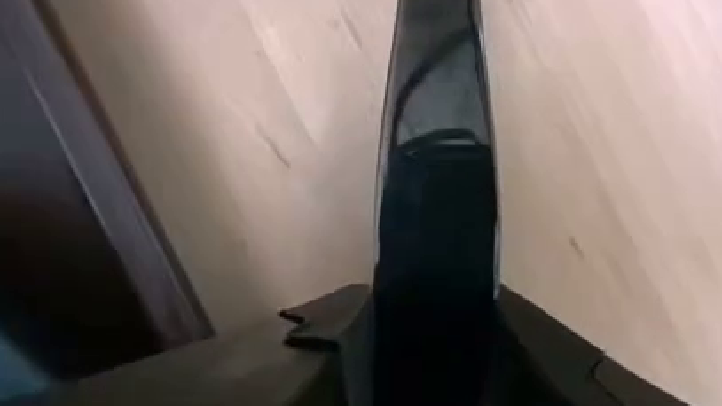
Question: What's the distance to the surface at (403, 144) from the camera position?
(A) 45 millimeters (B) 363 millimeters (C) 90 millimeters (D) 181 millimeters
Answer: C

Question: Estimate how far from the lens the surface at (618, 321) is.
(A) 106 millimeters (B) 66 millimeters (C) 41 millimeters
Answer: A

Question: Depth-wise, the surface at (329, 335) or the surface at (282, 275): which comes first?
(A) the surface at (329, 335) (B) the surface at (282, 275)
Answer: A

